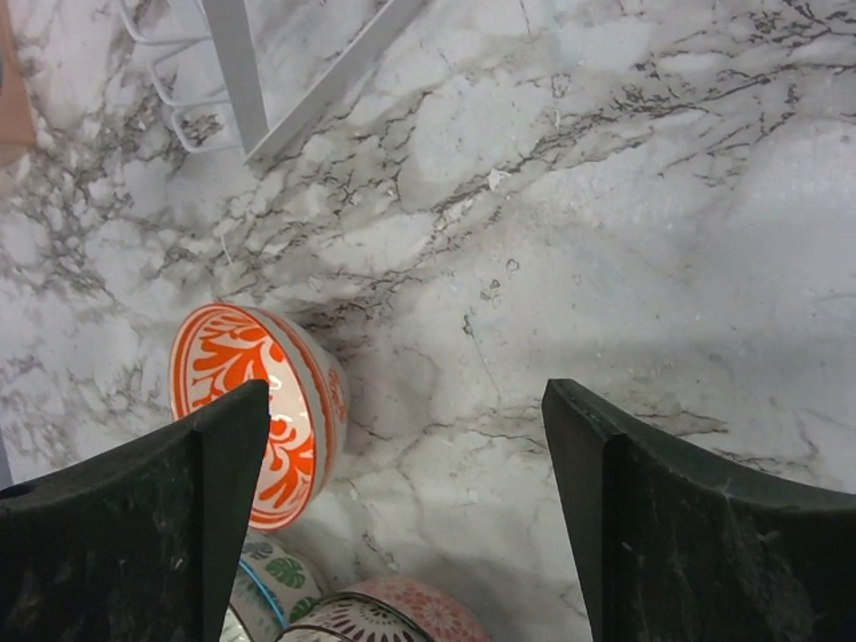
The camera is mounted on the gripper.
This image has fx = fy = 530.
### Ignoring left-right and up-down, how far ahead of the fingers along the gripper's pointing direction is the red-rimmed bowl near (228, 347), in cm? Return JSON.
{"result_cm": 9.6}

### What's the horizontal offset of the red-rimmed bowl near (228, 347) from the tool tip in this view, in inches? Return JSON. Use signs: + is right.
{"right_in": -4.1}

